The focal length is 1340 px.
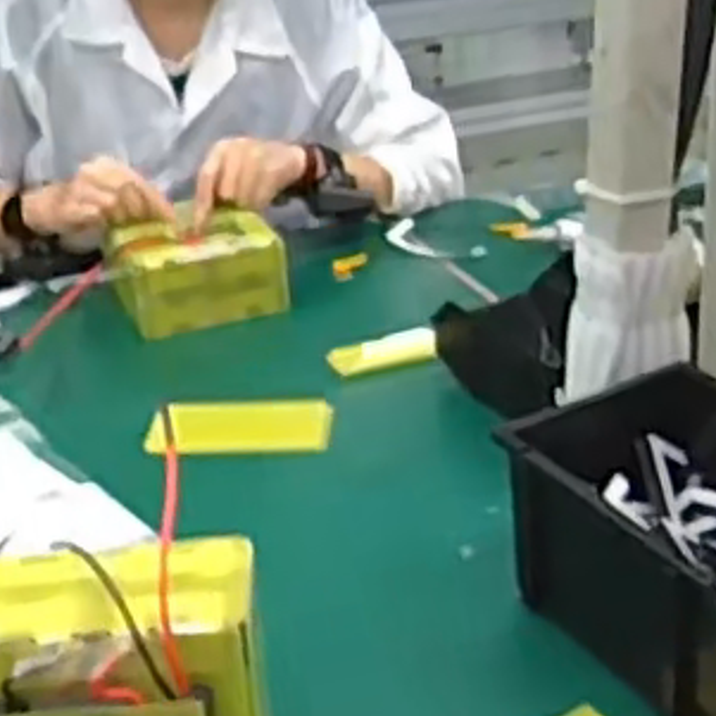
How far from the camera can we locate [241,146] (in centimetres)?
129.5

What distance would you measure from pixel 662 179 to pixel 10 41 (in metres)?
0.805

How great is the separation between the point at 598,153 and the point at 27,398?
22.29 inches

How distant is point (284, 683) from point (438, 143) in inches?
32.36

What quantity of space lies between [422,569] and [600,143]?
300 mm

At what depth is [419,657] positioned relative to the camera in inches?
31.25

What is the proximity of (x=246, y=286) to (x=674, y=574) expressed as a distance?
0.634m

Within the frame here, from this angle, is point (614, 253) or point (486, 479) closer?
point (614, 253)

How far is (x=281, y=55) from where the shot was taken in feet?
4.765

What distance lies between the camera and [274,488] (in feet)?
3.256

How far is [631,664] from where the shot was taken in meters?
0.748

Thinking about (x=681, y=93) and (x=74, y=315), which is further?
(x=74, y=315)

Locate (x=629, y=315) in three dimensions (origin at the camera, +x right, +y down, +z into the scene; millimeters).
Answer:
(174, -27, 848)

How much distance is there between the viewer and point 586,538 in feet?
2.434

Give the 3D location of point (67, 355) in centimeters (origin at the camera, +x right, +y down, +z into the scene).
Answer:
(-25.6, -0.2, 120.7)

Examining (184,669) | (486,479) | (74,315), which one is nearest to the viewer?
(184,669)

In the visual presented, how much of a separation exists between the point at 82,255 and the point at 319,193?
25.5 cm

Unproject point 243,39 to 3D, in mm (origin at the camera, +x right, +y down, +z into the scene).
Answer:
(-120, -340, 1433)

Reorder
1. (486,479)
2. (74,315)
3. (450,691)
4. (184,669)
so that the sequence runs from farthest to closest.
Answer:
1. (74,315)
2. (486,479)
3. (450,691)
4. (184,669)

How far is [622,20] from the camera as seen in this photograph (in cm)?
77.7

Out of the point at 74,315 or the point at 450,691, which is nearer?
the point at 450,691

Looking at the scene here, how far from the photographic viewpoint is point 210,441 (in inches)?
40.71

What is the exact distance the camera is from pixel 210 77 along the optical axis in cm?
143.3
